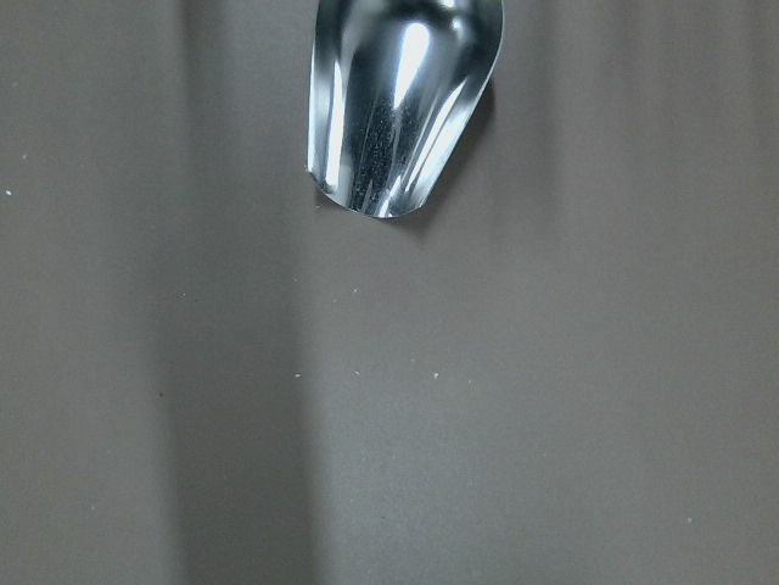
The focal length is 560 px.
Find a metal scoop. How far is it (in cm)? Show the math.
Location: (402, 67)
Opposite edges: (309, 103), (472, 110)
Size in pixels = √((472 − 309)² + (110 − 103)²) = 163 px
Physical size ≈ 8.8 cm
Distance from the camera = focal length × physical size ÷ size in pixels = 560 × 8.8 ÷ 163 = 30.2 cm
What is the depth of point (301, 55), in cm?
32.5
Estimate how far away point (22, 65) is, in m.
0.325
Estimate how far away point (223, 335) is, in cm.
33.4
